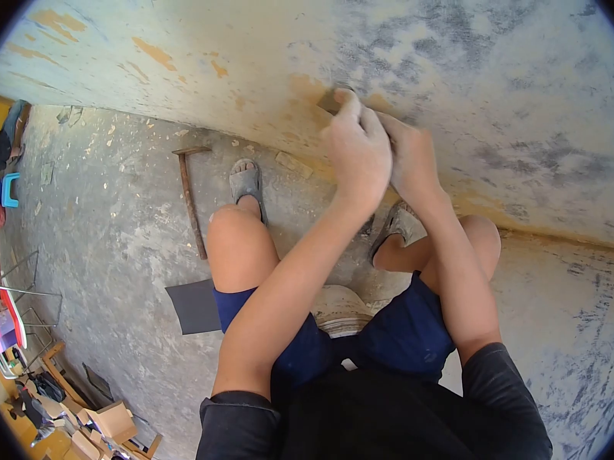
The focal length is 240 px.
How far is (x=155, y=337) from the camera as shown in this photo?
87.6 cm

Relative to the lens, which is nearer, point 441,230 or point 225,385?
point 225,385

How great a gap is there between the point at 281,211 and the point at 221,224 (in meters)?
0.526

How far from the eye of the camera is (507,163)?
0.243 meters

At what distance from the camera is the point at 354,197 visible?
0.794 ft

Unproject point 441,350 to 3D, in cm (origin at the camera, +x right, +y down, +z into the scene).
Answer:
(23.7, 21.5, 33.1)

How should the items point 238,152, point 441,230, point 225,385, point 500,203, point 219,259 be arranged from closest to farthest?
point 225,385 < point 441,230 < point 219,259 < point 500,203 < point 238,152

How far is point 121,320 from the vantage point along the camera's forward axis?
858 mm

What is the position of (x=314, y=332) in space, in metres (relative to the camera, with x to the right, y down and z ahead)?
(0.014, 0.184, 0.398)

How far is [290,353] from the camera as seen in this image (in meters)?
0.334

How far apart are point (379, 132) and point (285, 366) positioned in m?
0.347

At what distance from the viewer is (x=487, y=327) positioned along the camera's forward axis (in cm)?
25.8

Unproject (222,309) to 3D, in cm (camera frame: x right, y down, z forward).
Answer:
(-12.5, 11.7, 32.0)

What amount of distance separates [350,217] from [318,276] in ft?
0.244

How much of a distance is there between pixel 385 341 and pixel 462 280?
195 millimetres

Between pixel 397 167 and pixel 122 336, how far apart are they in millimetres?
1420

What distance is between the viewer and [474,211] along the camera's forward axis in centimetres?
53.9

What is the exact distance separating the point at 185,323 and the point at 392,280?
0.864 metres

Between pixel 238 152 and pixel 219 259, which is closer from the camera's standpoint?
pixel 219 259

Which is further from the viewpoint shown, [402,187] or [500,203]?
[500,203]

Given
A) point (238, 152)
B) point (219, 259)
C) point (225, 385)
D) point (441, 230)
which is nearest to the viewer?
point (225, 385)

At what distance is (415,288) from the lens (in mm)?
406

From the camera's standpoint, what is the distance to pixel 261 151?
0.795m
